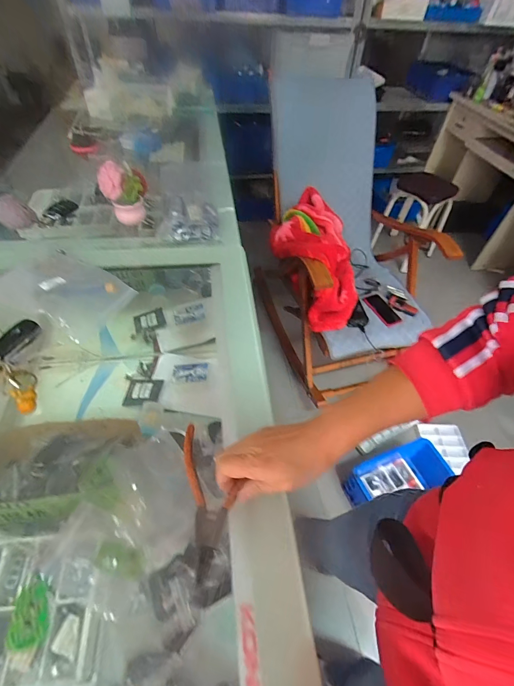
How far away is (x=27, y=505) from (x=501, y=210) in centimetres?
284.7

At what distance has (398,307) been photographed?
1.272 meters

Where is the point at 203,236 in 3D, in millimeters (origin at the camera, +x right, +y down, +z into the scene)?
(-101, -202, 627)

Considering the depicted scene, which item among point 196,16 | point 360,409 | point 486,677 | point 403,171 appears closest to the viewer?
point 486,677

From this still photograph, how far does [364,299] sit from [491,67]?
4.778 feet

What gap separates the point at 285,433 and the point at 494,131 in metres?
2.059

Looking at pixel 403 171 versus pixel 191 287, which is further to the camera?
pixel 403 171

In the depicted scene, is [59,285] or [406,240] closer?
[59,285]

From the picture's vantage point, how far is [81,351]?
0.789m

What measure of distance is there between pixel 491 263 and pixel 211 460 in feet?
6.823

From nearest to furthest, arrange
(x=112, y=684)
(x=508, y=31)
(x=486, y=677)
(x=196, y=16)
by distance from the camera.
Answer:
(x=486, y=677) < (x=112, y=684) < (x=196, y=16) < (x=508, y=31)

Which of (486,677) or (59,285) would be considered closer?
(486,677)

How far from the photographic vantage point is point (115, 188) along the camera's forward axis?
1.921 ft

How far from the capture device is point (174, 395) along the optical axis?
2.384ft

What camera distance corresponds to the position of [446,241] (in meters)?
1.135

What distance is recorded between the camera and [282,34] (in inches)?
49.36

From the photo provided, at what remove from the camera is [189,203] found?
0.659 metres

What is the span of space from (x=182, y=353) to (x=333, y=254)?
1.996 ft

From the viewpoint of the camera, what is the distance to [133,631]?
19.12 inches

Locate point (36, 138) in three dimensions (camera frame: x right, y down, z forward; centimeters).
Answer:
(-66.9, -62.1, 99.8)

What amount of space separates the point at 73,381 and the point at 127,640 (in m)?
0.494

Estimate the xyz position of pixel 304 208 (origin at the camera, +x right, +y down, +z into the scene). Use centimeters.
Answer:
(18.3, -52.0, 127.2)

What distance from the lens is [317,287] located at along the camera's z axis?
101.5cm
